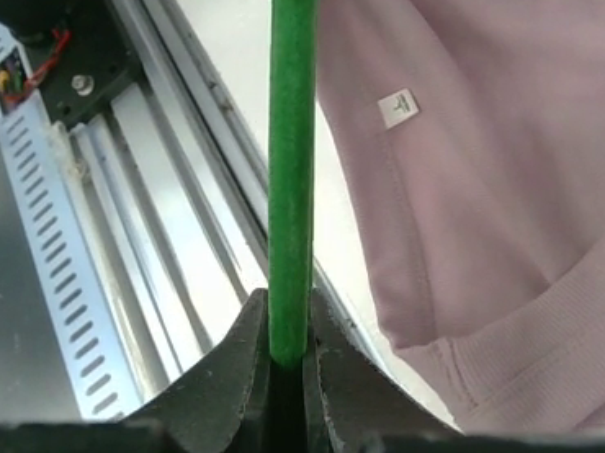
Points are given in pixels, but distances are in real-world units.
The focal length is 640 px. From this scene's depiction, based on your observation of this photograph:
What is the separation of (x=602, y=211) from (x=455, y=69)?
87 mm

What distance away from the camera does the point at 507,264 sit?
0.26m

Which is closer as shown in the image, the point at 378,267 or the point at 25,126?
the point at 378,267

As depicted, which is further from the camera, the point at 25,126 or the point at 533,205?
the point at 25,126

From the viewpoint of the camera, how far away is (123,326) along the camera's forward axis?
338mm

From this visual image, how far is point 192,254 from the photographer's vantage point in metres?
0.33

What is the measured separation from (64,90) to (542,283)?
30.8 centimetres

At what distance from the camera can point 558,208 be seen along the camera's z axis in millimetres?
253

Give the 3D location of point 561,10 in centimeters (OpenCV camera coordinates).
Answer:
(10.7, -8.9, 26.2)

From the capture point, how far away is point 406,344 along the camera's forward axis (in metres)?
0.27

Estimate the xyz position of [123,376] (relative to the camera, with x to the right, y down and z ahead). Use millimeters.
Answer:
(-92, 77, 331)

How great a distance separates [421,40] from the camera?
28.5cm

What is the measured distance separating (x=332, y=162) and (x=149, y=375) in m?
0.14

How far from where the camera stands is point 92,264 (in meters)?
0.36

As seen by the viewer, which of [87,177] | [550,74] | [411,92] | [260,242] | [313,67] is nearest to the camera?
[313,67]

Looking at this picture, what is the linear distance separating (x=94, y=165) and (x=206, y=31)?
0.342ft

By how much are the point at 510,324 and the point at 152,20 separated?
0.28 m

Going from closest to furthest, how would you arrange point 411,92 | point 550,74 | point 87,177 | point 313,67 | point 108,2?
point 313,67, point 550,74, point 411,92, point 87,177, point 108,2

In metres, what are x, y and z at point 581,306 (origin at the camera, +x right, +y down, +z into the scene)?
(0.104, 0.030, 0.238)

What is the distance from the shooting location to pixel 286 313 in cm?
10.1

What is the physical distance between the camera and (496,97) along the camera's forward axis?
0.898 ft

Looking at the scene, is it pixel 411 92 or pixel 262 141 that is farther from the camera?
pixel 262 141
